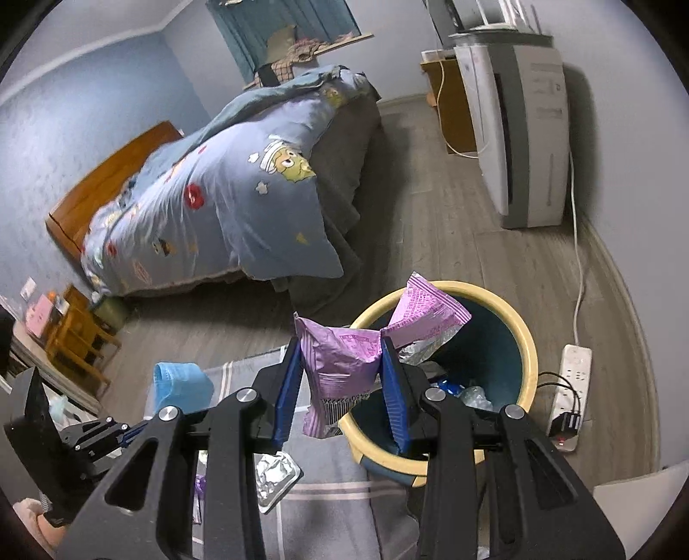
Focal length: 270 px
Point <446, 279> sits 27 inches from the camera.
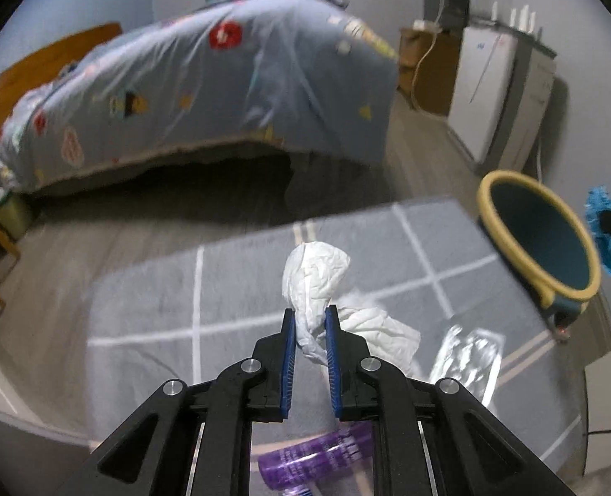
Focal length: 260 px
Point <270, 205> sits 27 inches from the camera.
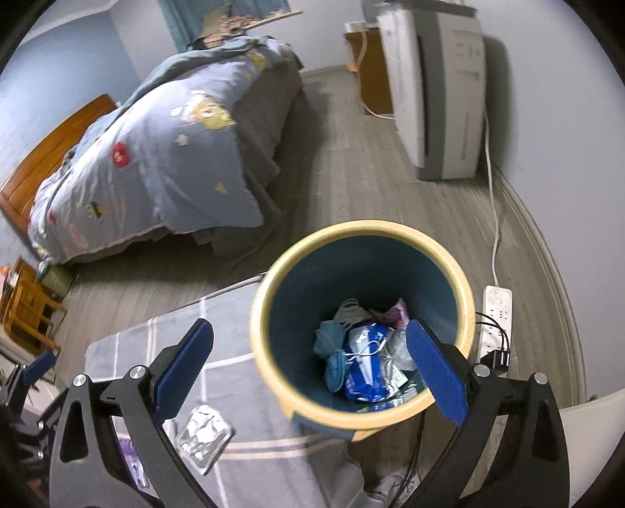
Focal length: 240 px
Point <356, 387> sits 14 inches from the camera.
